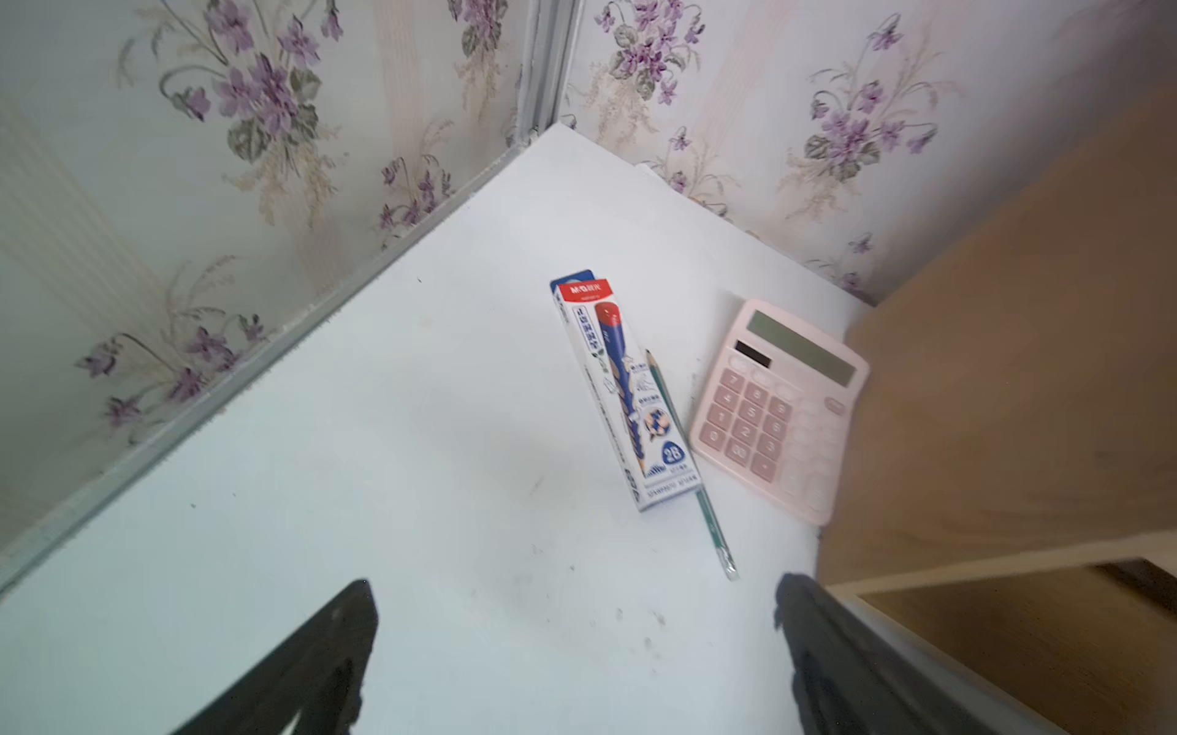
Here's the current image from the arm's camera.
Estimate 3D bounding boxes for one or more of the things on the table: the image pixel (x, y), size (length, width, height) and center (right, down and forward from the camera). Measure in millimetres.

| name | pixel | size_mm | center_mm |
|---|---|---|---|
| pink calculator | [773, 411] | [143, 119, 37] | [156, 28, 343] |

